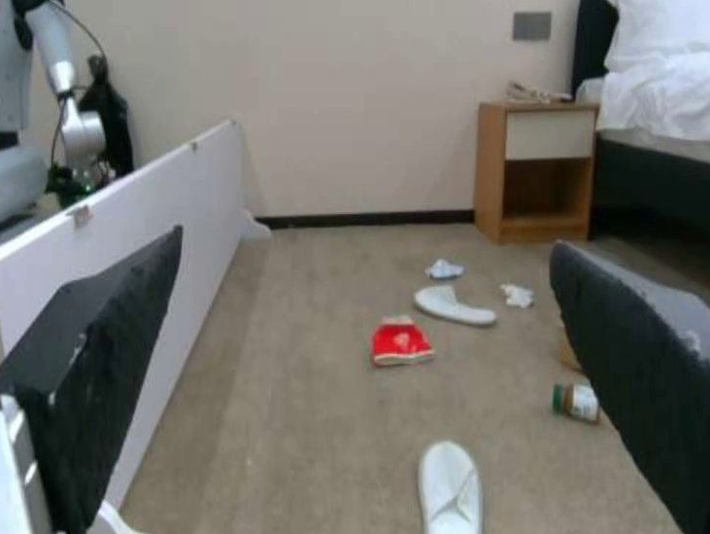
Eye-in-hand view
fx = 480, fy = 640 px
In this picture, how far from the camera is the spot at pixel (402, 238)?
A: 1.2 metres B: 2.1 metres C: 0.4 metres D: 0.6 metres
B
Would you say the spot at pixel (370, 134) lies more than 4 metres from where the camera is?
A: Yes B: No
B
What is the distance between the spot at pixel (375, 141) and the spot at pixel (472, 197), measured point to point?
A: 0.2 metres B: 0.1 metres C: 0.3 metres D: 0.5 metres
D
How far from the camera would you say the spot at pixel (431, 142) is?
A: 1.5 metres B: 2.3 metres
B
The spot at pixel (488, 60) to the spot at pixel (402, 238), how far?
A: 0.7 metres B: 0.5 metres
A
